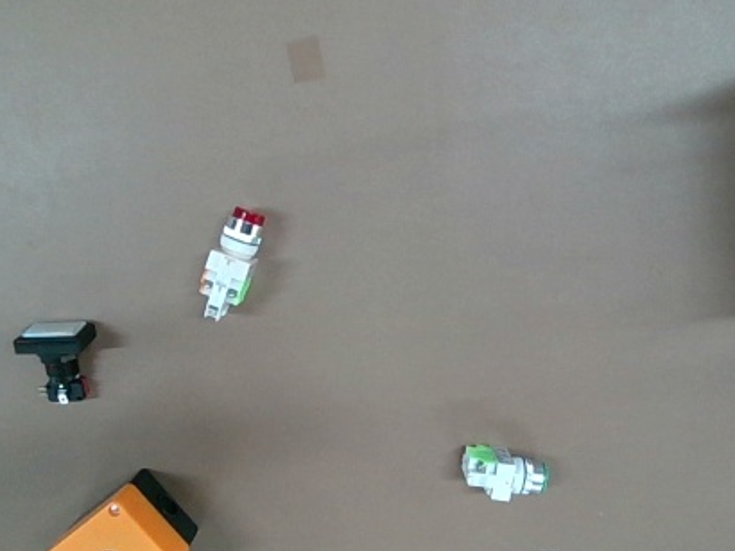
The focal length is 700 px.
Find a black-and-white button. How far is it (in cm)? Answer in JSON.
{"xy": [58, 358], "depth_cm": 52.1}
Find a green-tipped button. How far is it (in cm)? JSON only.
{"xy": [508, 476], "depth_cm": 53.1}
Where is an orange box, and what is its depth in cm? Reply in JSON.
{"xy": [121, 537], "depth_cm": 50.7}
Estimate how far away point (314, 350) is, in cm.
54.9
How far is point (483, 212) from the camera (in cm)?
52.8
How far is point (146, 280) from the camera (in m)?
0.538
